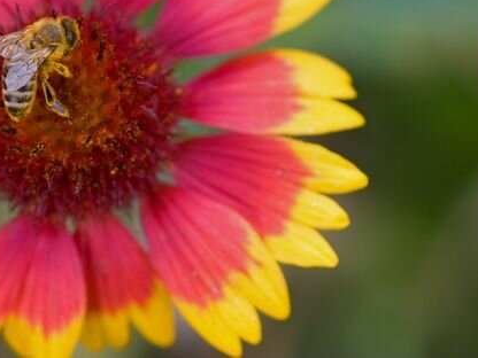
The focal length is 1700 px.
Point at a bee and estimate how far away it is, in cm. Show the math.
Position in the image: (33, 62)
Edge pixels: (7, 113), (58, 16)
Apparent span = sqrt((58 - 7)**2 + (113 - 16)**2) = 110 px
Actual span ~ 1.2 cm
Depth = focal length * actual span / apparent span = 1700 * 1.2 / 110 = 18.5 cm
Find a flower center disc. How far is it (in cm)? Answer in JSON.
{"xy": [91, 132], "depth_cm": 18.7}
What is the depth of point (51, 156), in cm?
18.6
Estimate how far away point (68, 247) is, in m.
0.185
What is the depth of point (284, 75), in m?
0.184
